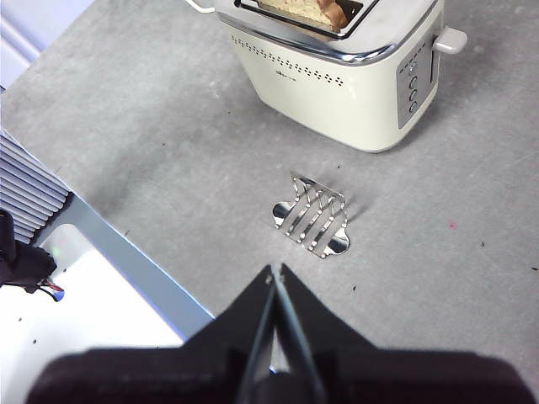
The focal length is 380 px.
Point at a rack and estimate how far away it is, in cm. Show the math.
Location: (313, 220)
Opposite edges: (283, 201), (346, 233)
Size in the image = sqrt((346 - 283)^2 + (233 - 201)^2) = 71 px
Actual size ≈ 9.7 cm
Distance from the camera = focal length * actual size / size in the image = 380 * 9.7 / 71 = 51.9 cm
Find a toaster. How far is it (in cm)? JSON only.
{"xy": [337, 59], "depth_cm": 36.2}
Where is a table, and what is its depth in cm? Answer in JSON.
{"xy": [152, 151], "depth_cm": 62.7}
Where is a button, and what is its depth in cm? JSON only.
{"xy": [413, 82], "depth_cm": 40.8}
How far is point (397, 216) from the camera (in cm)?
46.0
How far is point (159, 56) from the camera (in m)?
0.728
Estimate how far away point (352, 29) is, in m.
0.366
